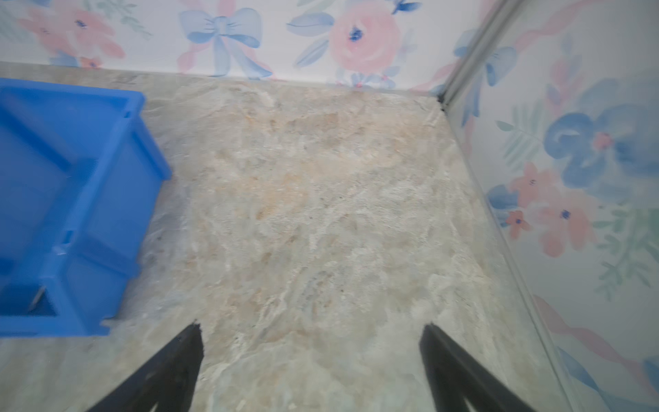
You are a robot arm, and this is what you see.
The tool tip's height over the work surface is 0.21 metres.
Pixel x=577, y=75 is 0.16 metres above the work surface.
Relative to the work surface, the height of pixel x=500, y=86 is 0.07 metres.
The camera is 0.32 metres above the work surface.
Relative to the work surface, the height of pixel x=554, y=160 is 0.08 metres.
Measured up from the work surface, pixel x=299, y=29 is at 0.08 metres.
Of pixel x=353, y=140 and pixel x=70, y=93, pixel x=70, y=93 is higher.
